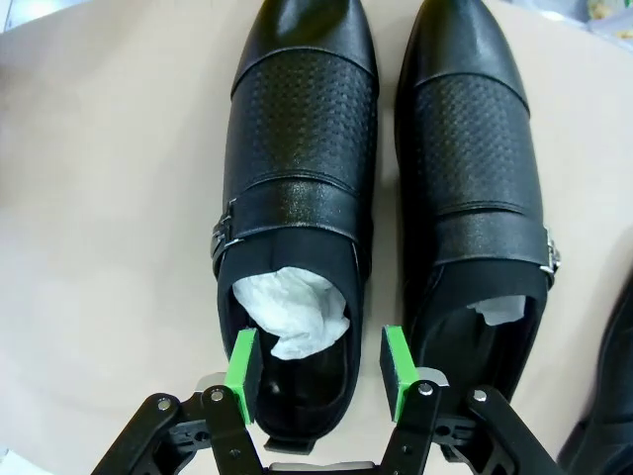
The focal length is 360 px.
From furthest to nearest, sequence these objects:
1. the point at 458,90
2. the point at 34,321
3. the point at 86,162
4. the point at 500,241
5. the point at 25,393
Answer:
1. the point at 25,393
2. the point at 34,321
3. the point at 86,162
4. the point at 458,90
5. the point at 500,241

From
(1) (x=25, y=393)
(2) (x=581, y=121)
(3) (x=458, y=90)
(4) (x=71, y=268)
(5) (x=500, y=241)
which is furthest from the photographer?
(1) (x=25, y=393)

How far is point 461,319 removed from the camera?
0.669 ft

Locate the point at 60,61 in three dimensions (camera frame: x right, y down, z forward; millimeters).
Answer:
(-210, -150, 215)

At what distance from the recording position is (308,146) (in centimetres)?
15.6

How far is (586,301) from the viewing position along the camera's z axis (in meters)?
0.231

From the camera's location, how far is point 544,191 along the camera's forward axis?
0.215 meters

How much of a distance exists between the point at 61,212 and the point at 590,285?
438 mm

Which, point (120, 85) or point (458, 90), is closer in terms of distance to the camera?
point (458, 90)

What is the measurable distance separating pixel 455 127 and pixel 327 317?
0.112 meters

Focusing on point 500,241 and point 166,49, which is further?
point 166,49

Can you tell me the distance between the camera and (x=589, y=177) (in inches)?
8.19

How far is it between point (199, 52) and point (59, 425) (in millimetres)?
436

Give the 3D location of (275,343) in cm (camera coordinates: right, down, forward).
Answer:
(-2.1, 5.2, 18.1)

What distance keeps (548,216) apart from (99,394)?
42.6cm

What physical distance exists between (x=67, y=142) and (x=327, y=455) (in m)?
0.347

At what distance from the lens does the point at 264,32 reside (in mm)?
171

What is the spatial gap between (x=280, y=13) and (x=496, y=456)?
217mm

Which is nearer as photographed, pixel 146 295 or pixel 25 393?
pixel 146 295

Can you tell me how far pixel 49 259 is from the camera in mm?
259

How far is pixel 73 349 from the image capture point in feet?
0.924

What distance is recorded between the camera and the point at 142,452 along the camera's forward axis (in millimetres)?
78

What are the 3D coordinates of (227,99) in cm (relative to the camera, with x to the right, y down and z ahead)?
(-5.7, -9.4, 21.7)
